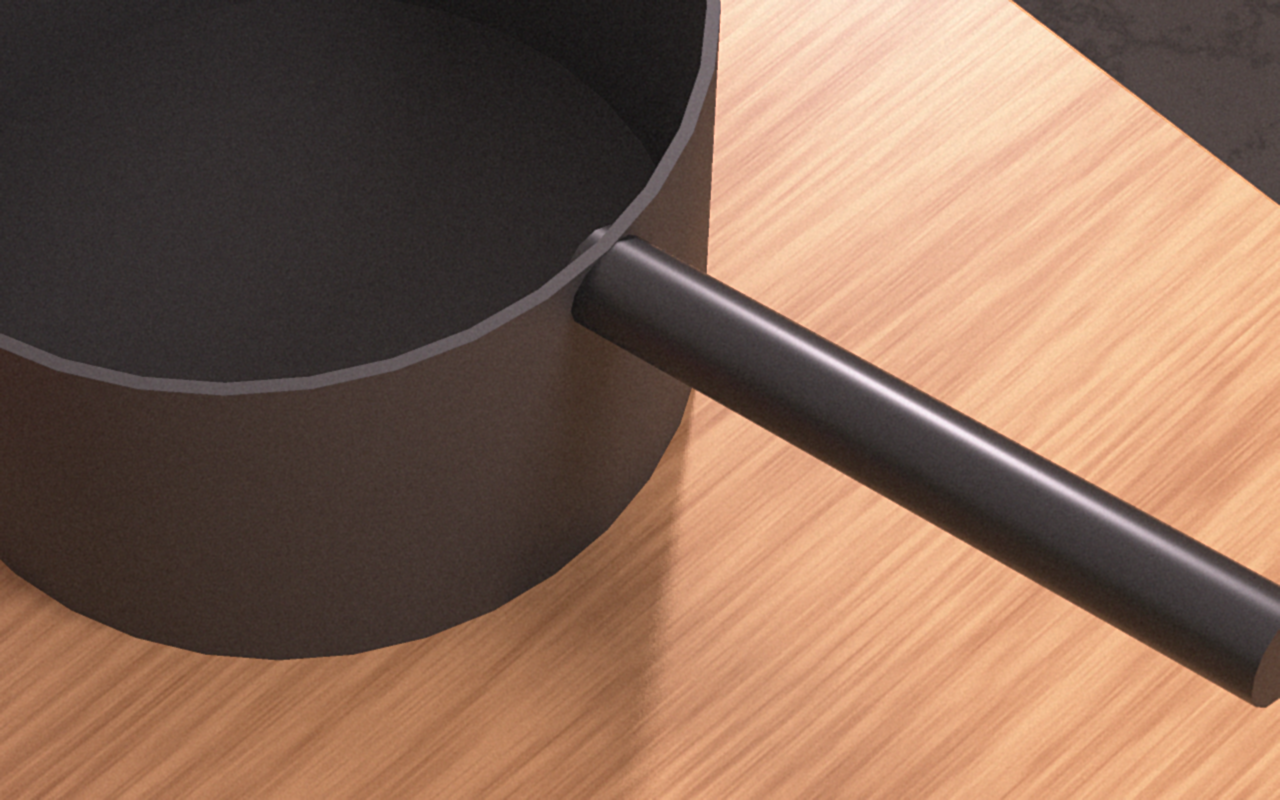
the spot at (511, 443) further than 100 cm from cam
(yes/no) no
the spot at (117, 294) further than 200 cm from cam
(yes/no) no
the spot at (861, 429) further than 40 cm from cam
(yes/no) yes
the spot at (491, 496) further than 150 cm from cam
(yes/no) no
the spot at (1150, 496) further than 60 cm from cam
(yes/no) yes
the spot at (1217, 580) further than 100 cm from cam
(yes/no) no
Length of the straight line joining the spot at (1150, 496) and the spot at (491, 496) in centimetres? About 16.2 cm apart.
distance from the spot at (511, 443) to the spot at (861, 429) in centimetres? 9.8 cm
